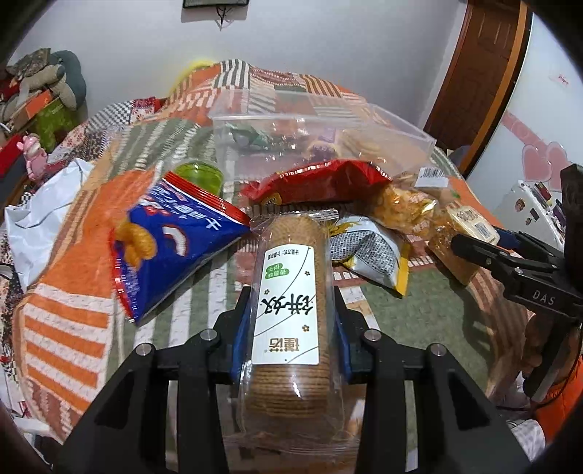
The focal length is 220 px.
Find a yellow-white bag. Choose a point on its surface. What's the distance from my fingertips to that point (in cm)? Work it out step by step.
Where the fingertips would meet: pixel (291, 293), depth ≈ 13.1 cm
Yellow-white bag: pixel (372, 255), depth ≈ 14.6 cm
Forward = object depth − fingertip depth = 14.6 − 13.1 = 1.5 cm
Right of the fingertips ≈ 5.5 cm
Down from the fingertips ≈ -2.1 cm
Distance = √(forward² + right² + down²) = √(1.5² + 5.5² + (-2.1)²) = 6.1 cm
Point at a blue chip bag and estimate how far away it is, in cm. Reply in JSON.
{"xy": [168, 241], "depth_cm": 11.7}
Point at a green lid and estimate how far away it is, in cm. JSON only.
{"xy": [199, 175], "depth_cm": 18.0}
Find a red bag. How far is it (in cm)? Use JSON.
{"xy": [317, 182], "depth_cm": 15.4}
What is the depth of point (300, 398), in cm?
6.4
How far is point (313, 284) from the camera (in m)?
0.097
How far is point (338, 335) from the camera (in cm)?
8.3
